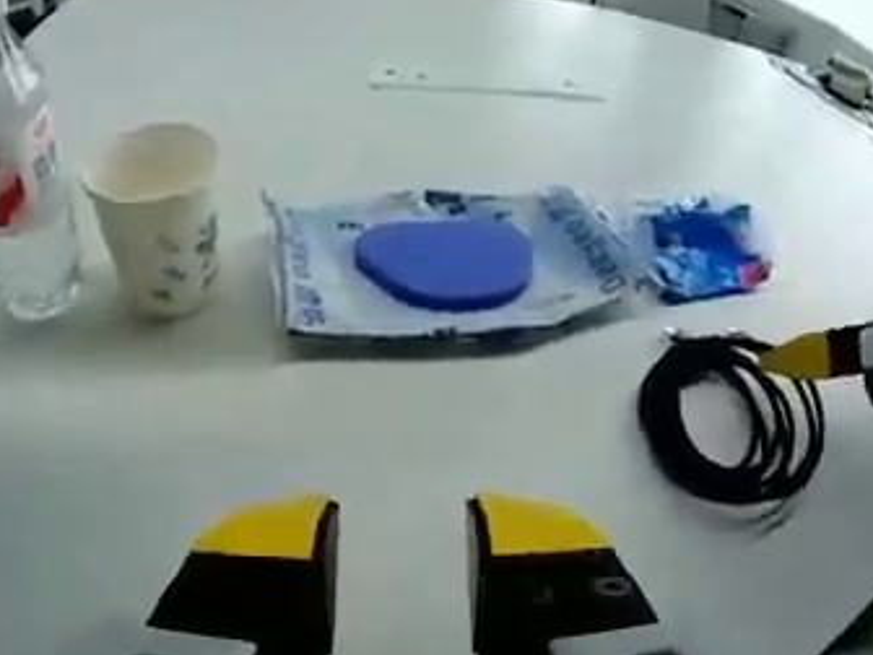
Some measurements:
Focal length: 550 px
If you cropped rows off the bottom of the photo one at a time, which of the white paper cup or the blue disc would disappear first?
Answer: the blue disc
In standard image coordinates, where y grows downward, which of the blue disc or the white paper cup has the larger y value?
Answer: the blue disc
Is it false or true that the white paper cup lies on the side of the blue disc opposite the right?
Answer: true
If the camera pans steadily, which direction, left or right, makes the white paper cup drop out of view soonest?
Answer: right
